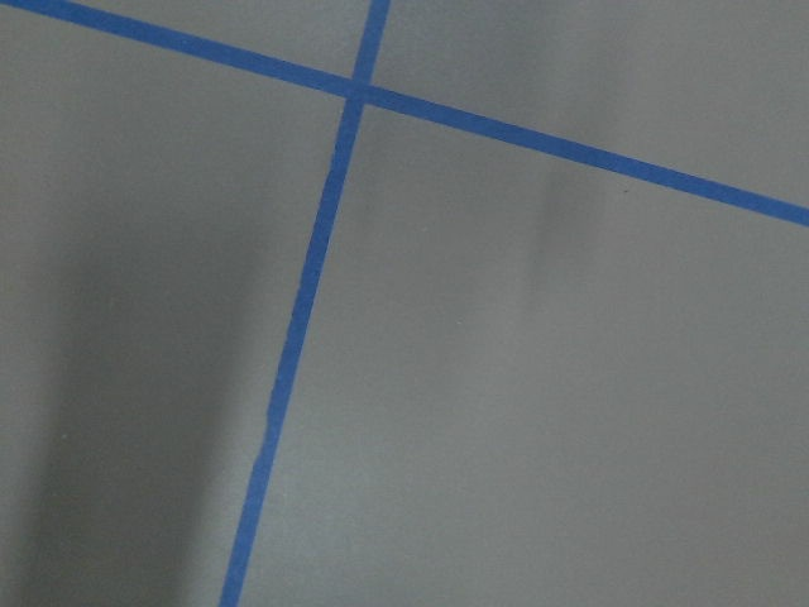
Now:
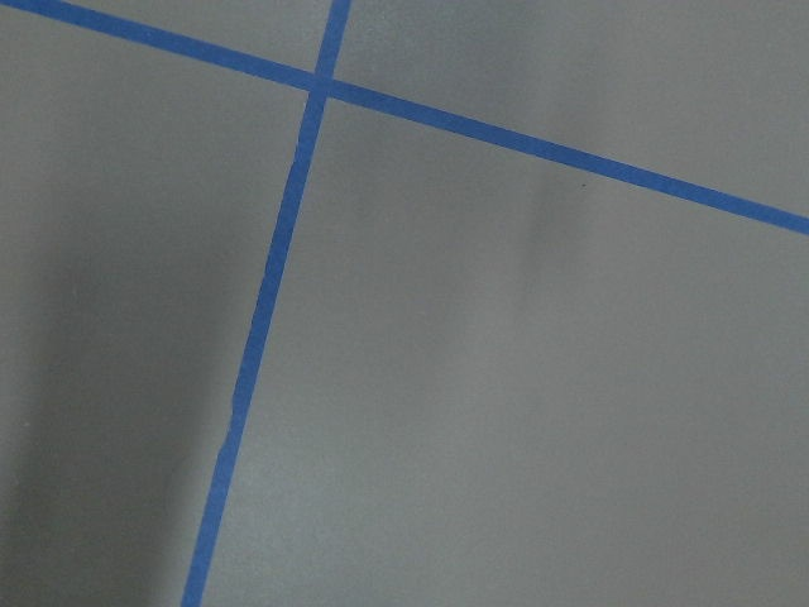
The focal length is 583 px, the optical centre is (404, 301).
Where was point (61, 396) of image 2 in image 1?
[97, 406]
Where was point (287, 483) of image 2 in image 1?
[322, 495]
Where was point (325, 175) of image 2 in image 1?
[362, 184]
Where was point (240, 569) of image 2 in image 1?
[275, 580]
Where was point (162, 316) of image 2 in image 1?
[198, 327]
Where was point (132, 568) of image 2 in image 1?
[167, 577]
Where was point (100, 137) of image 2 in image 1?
[136, 145]
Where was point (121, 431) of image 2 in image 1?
[157, 442]
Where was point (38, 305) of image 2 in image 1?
[75, 315]
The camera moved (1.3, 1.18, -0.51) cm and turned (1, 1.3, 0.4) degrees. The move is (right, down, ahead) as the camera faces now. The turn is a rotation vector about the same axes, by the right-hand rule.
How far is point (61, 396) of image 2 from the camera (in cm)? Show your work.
Match in image 1: (97, 406)
Lens distortion: small
With the camera's turn undone = (97, 406) rotated by (-1, -1.3, -0.4) degrees = (80, 420)
Shift in y = 420 − 396 = 24 px
Pixels from centre = 420 − 301 = 119 px
Depth = (focal length × move down − pixels from centre × move ahead) / shift = (583 × 1.18 − 119 × (-0.51)) / 24 = (687.94 − (-60.69)) / 24 = 748.63 / 24 = 31.2 cm
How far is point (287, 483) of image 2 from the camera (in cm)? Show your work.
Match in image 1: (322, 495)
Lens distortion: small
With the camera's turn undone = (322, 495) rotated by (-1, -1.3, -0.4) degrees = (309, 508)
Shift in y = 508 − 483 = 25 px
Pixels from centre = 508 − 301 = 207 px
Depth = (focal length × move down − pixels from centre × move ahead) / shift = (583 × 1.18 − 207 × (-0.51)) / 25 = (687.94 − (-105.57)) / 25 = 793.51 / 25 = 31.7 cm
